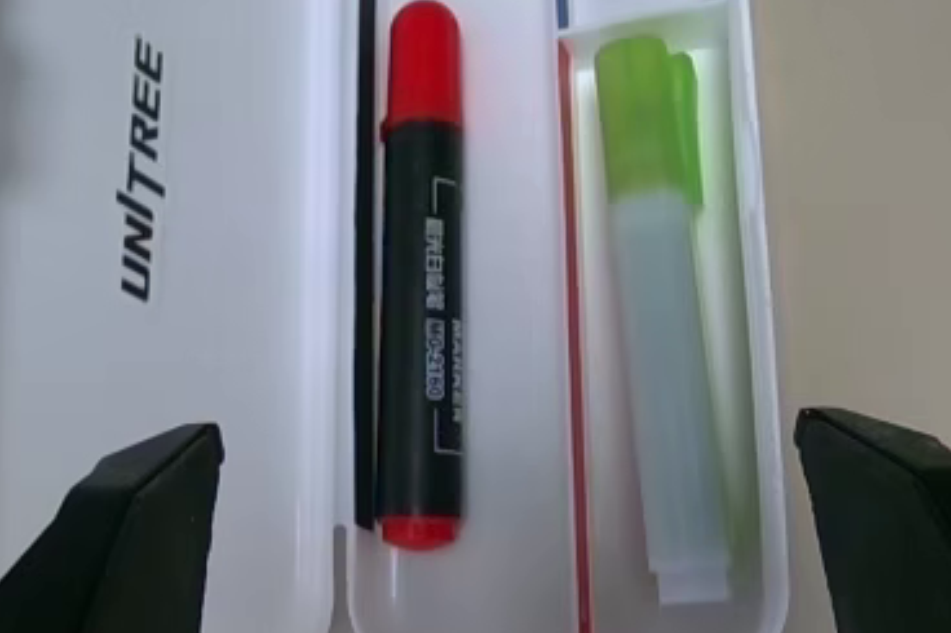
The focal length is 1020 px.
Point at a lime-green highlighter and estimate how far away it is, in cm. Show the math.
Position in the image: (644, 86)
Endpoints: (642, 36), (693, 602)
Size in pixels = √((693 - 642)² + (602 - 36)²) = 568 px
Real size ≈ 11.1 cm
Distance from the camera = focal length · real size / size in pixels = 1020 · 11.1 / 568 = 19.9 cm
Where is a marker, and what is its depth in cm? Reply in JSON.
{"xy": [419, 409], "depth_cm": 20.5}
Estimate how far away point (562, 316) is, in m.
0.211
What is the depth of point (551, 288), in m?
0.213
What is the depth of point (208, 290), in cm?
20.1
